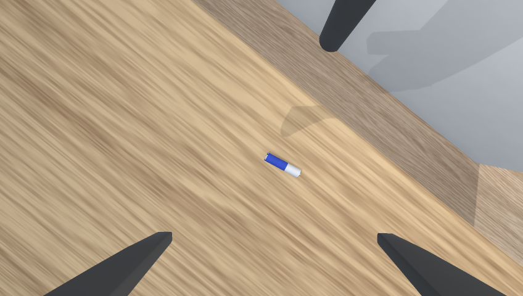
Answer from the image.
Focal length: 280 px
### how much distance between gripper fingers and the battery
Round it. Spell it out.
nineteen centimetres

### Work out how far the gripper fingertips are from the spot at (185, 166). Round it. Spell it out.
twenty-three centimetres

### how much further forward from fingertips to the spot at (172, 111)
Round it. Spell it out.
twenty-one centimetres

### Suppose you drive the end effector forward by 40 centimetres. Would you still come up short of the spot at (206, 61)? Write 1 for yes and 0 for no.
0

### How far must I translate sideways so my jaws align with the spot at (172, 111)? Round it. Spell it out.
twelve centimetres left

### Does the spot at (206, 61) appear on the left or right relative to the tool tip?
left

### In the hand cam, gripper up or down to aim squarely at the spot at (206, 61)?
up

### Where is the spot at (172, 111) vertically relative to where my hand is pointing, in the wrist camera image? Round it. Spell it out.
six centimetres up

